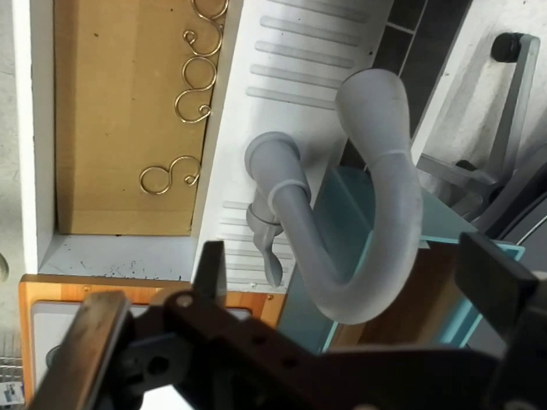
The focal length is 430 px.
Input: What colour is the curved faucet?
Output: The curved faucet is grey.
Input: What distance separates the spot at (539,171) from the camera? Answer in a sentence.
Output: By my estimate, the spot at (539,171) is 26.7 inches from the camera.
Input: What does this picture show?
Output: It shows a robot gripper's view of a toy-like sink with a curved faucet and some S-shaped metal hooks in the basin.
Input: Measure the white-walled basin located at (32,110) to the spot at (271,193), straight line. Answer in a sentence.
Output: Taking depth into account, the white-walled basin located at (32,110) and the spot at (271,193) are 8.3 inches apart.
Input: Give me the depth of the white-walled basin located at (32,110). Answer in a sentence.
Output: By my estimate, the white-walled basin located at (32,110) is 14.0 inches from the camera.
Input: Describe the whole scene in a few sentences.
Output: A toy-like kitchen sink area is seen from above, with a curved faucet mounted on a ribbed surface. Beside it is a white-walled basin with a brown bottom holding several curly metal hooks. Dark gripper parts show along the bottom edge, and a teal box-like object sits beneath the faucet's curve.
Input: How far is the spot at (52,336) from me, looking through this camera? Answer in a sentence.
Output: The spot at (52,336) lies at roughly 17.3 inches from the camera.
